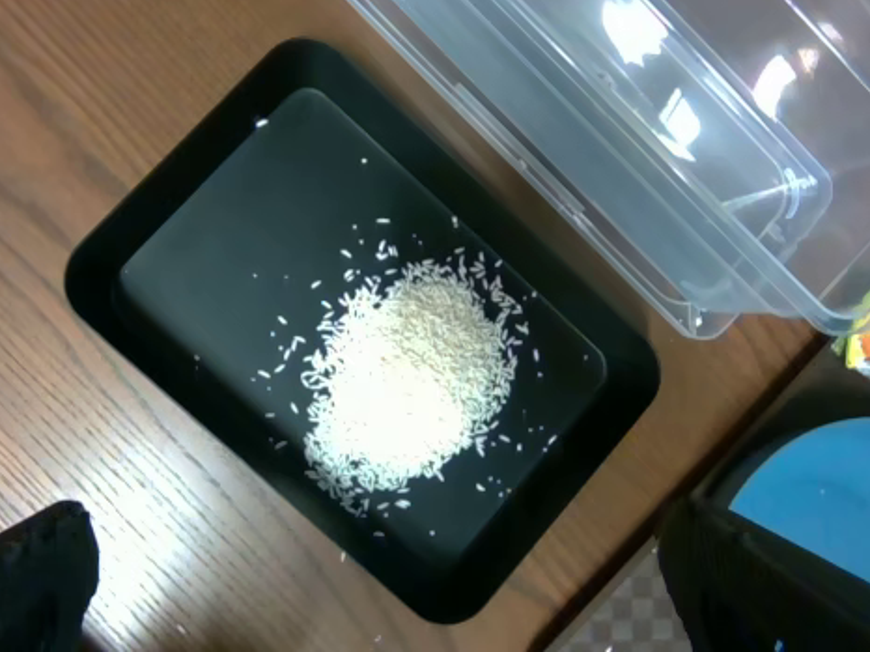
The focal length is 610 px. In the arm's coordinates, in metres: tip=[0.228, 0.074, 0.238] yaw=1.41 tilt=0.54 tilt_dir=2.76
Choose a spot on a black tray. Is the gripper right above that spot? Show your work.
Black tray: at (305, 163)
Where the gripper would land: (314, 405)
Offset right in the image ≈ -0.008 m
Offset up in the image ≈ 0.138 m
Image right, in the arm's axes = (cos(yaw), sin(yaw)) = (cos(1.41), sin(1.41)) = (0.160, 0.987)
Image up, in the arm's axes = (-sin(yaw), cos(yaw)) = (-0.987, 0.160)
Move = offset right × image right + offset up × image up = -0.008 × (0.160, 0.987) + 0.138 × (-0.987, 0.160) = (-0.137, 0.014) m
New position = tip + move = (0.228, 0.074) + (-0.137, 0.014) = (0.091, 0.088) m
Length of the move = √((-0.137)² + 0.014²) = 0.138 m
Lined up (within 0.02 m)? 0.138 ≥ 0.02, so no
